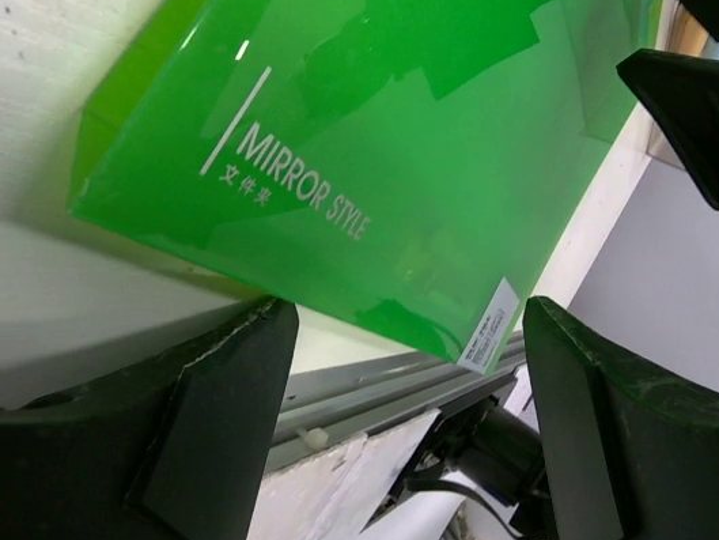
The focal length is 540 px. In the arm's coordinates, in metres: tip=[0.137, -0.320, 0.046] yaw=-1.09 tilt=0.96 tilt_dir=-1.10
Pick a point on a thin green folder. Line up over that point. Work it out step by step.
Thin green folder: pixel (363, 117)
Spot straight below the gripper: (360, 277)
Offset right in the image ≈ 0.013 m
Offset up in the image ≈ 0.049 m
Image right, in the arm's axes = (cos(yaw), sin(yaw)) = (cos(-1.09), sin(-1.09)) = (0.462, -0.887)
Image up, in the arm's axes = (-sin(yaw), cos(yaw)) = (0.887, 0.462)
Move = offset right * image right + offset up * image up = 0.013 * (0.462, -0.887) + 0.049 * (0.887, 0.462) = (0.049, 0.011) m
Goal = tip + move = (0.137, -0.320) + (0.049, 0.011) = (0.186, -0.309) m
Distance to move = sqrt(0.049^2 + 0.011^2) = 0.050 m
Lined up before moving (within 0.02 m)? 0.050 >= 0.02, so no
